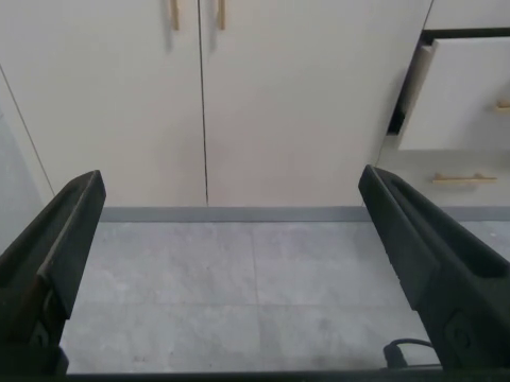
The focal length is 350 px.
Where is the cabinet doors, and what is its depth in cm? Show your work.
Pixel: (209, 96)
Edges: (204, 103), (394, 103)
Size in the image = 394 - 204 = 190 px
Real size ~ 41.7 cm
Distance = focal length * real size / size in the image = 350 * 41.7 / 190 = 76.8 cm
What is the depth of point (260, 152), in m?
0.84
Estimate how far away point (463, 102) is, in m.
0.72
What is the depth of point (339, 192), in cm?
92.9
